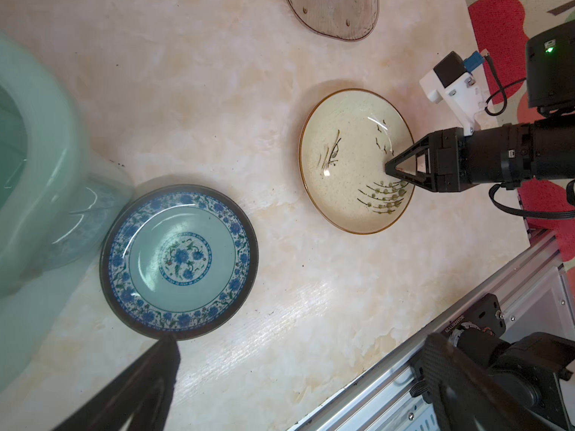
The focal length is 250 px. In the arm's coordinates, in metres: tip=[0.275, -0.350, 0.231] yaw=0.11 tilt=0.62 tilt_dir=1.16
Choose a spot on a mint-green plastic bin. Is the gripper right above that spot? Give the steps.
Mint-green plastic bin: pixel (35, 197)
Where the gripper would land: (238, 260)
Error right in the picture ≈ -0.092 m
Error up in the picture ≈ 0.052 m
Picture right, in the arm's axes = (cos(yaw), sin(yaw)) = (cos(0.11), sin(0.11)) = (0.994, 0.110)
Picture up, in the arm's axes = (-sin(yaw), cos(yaw)) = (-0.110, 0.994)
Move = error right × picture right + error up × picture up = -0.092 × (0.994, 0.110) + 0.052 × (-0.110, 0.994) = (-0.097, 0.042) m
Target = tip + move = (0.275, -0.350) + (-0.097, 0.042) = (0.178, -0.308) m
Length of the move = √((-0.097)² + 0.042²) = 0.106 m
Lined up (within 0.02 m)? 0.106 ≥ 0.02, so no
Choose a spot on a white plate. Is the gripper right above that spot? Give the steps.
White plate: pixel (356, 132)
Where the gripper would land: (238, 260)
Error right in the picture ≈ 0.164 m
Error up in the picture ≈ 0.159 m
Picture right, in the arm's axes = (cos(yaw), sin(yaw)) = (cos(0.11), sin(0.11)) = (0.994, 0.110)
Picture up, in the arm's axes = (-sin(yaw), cos(yaw)) = (-0.110, 0.994)
Move = error right × picture right + error up × picture up = 0.164 × (0.994, 0.110) + 0.159 × (-0.110, 0.994) = (0.146, 0.176) m
Target = tip + move = (0.275, -0.350) + (0.146, 0.176) = (0.421, -0.174) m
Length of the move = √(0.146² + 0.176²) = 0.229 m
Lined up (within 0.02 m)? 0.229 ≥ 0.02, so no
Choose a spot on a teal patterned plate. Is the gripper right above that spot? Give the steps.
Teal patterned plate: pixel (178, 260)
Where the gripper would land: (238, 260)
Error right in the picture ≈ -0.063 m
Error up in the picture ≈ 0.003 m
Picture right, in the arm's axes = (cos(yaw), sin(yaw)) = (cos(0.11), sin(0.11)) = (0.994, 0.110)
Picture up, in the arm's axes = (-sin(yaw), cos(yaw)) = (-0.110, 0.994)
Move = error right × picture right + error up × picture up = -0.063 × (0.994, 0.110) + 0.003 × (-0.110, 0.994) = (-0.063, -0.004) m
Target = tip + move = (0.275, -0.350) + (-0.063, -0.004) = (0.212, -0.354) m
Length of the move = √((-0.063)² + (-0.004)²) = 0.063 m
Lined up (within 0.02 m)? 0.063 ≥ 0.02, so no
